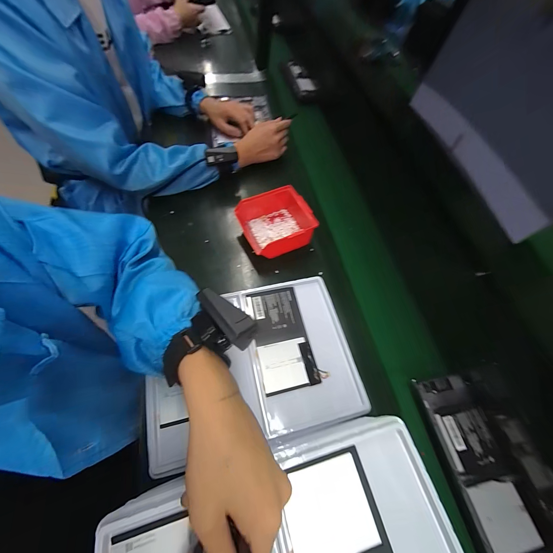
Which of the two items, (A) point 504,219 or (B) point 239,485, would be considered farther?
(A) point 504,219

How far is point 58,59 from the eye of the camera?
38.5cm

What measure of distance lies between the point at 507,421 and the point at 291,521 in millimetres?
373

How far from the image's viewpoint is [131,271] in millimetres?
287

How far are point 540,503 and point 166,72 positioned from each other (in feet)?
3.821

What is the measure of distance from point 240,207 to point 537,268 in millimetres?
1015

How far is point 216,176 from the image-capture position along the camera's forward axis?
60.4cm

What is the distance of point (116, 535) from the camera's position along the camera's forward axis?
0.776 ft

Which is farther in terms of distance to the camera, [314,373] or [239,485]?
[314,373]

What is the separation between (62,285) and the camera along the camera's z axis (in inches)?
9.24

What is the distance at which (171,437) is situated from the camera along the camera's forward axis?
1.204 ft

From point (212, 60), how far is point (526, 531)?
1.459 m

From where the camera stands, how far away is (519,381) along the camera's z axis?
0.423m

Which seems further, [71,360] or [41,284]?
[71,360]

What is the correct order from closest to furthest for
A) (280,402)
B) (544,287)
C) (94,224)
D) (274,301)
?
(94,224), (280,402), (274,301), (544,287)

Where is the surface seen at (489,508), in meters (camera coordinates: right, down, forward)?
(0.289, 0.315, 0.346)

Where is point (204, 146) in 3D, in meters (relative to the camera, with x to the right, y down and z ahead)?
(-0.159, -0.285, 0.562)

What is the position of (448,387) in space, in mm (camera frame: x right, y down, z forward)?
(280, 181, 416)

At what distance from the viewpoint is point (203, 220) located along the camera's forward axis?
1.896ft

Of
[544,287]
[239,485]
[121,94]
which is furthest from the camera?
[544,287]

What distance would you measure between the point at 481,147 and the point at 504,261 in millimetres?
552

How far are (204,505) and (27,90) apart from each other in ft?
1.872

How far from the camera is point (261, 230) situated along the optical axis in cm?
55.1
